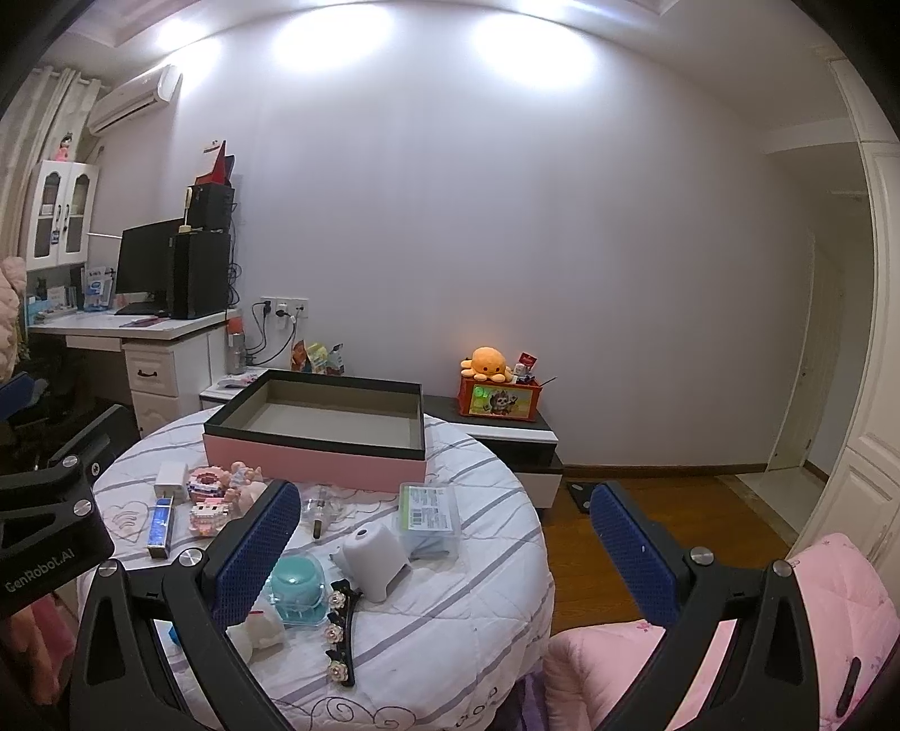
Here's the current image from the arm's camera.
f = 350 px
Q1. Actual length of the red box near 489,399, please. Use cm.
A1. The overall length of the red box near 489,399 works out to 34.0 centimeters.

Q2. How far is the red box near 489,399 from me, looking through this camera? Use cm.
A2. From the viewpoint of this photo, the red box near 489,399 is 141.8 centimeters away.

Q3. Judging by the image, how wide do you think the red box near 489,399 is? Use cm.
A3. For the red box near 489,399, the width is 14.6 centimeters.

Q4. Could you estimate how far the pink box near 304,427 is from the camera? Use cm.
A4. The pink box near 304,427 sits 50.2 centimeters from the camera.

